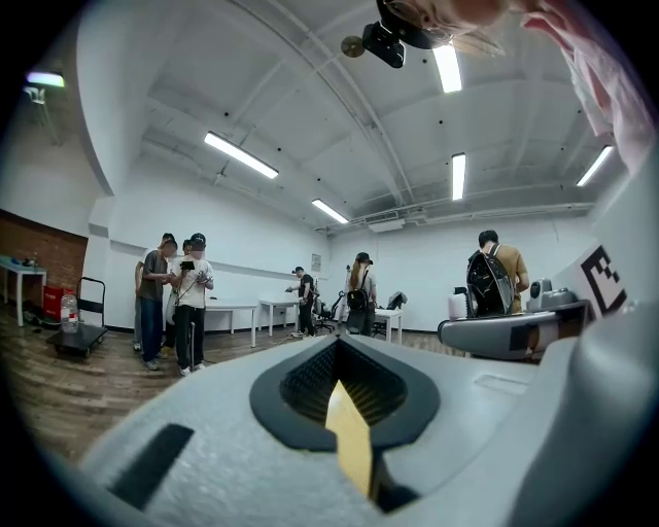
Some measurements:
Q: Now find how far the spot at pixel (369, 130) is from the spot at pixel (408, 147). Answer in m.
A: It's about 0.832 m.
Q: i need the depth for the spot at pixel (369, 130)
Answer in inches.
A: Maybe 75.6 in.
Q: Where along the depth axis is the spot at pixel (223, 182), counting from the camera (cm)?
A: Approximately 263.5 cm.
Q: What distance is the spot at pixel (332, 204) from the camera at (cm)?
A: Somewhere near 400.1 cm.
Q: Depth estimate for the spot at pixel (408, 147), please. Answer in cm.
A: Maybe 222.0 cm.
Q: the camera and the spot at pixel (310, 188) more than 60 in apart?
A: Yes.
